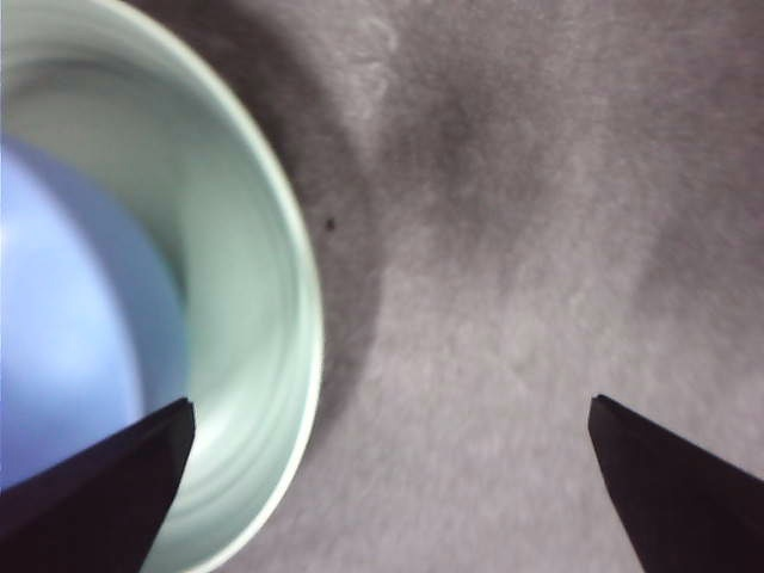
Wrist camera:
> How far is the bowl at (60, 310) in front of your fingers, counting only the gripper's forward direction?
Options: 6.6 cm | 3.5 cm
6.6 cm
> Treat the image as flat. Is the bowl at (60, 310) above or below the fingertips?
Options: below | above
above
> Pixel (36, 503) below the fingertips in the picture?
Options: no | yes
yes
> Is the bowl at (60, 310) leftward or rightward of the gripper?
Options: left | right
left
